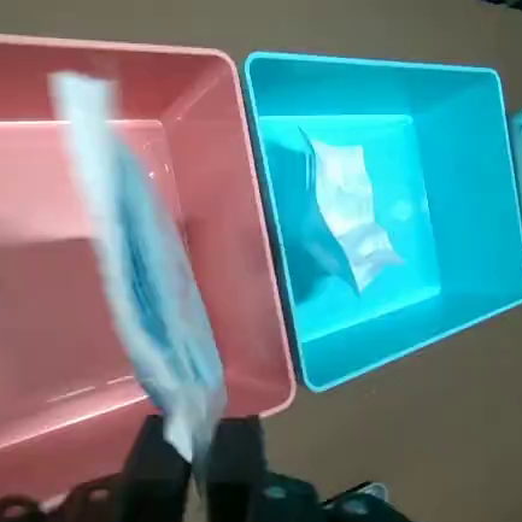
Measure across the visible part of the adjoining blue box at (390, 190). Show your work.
Actual size ≈ 24.0 cm
Edges: (368, 60), (417, 347)
Size in pixels = √((417 - 368)² + (347 - 60)²) = 291 px
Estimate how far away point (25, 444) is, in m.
0.314
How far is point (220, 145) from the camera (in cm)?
32.6
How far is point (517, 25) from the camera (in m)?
0.682
